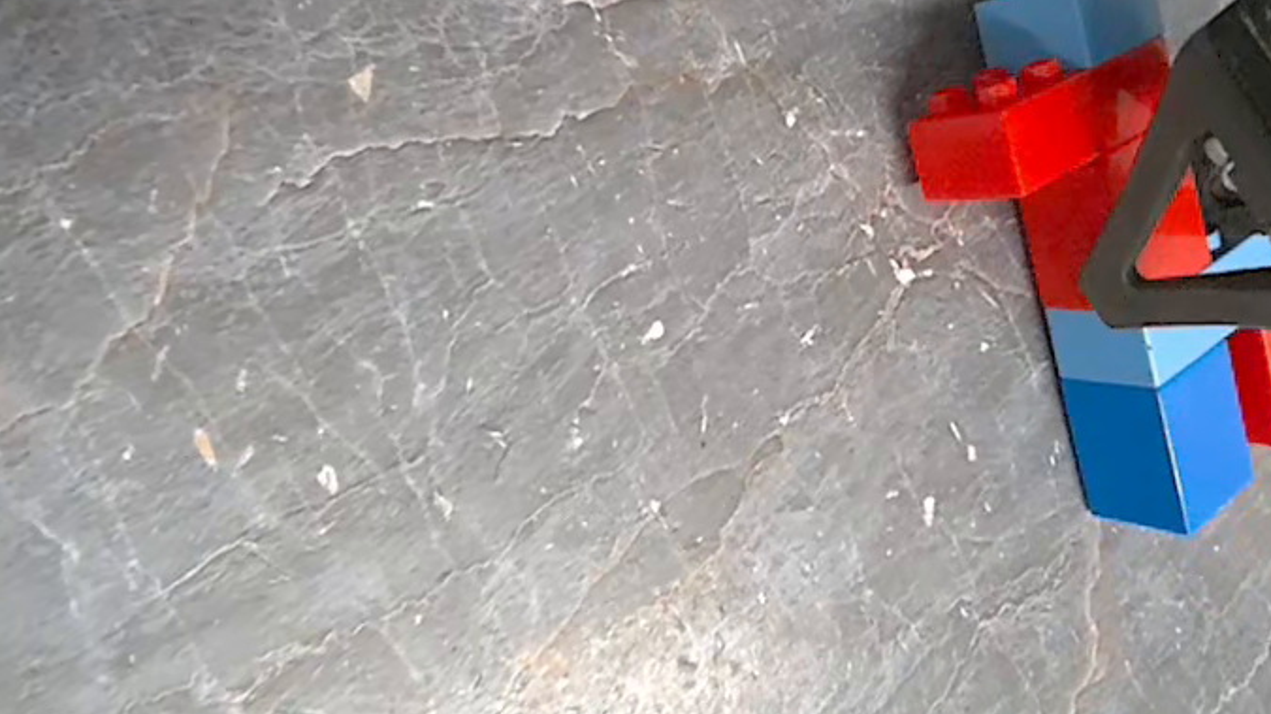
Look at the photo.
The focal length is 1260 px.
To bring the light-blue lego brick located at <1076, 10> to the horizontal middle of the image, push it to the left.
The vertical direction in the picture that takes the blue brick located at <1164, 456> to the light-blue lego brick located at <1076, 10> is up.
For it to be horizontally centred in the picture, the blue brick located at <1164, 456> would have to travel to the left.
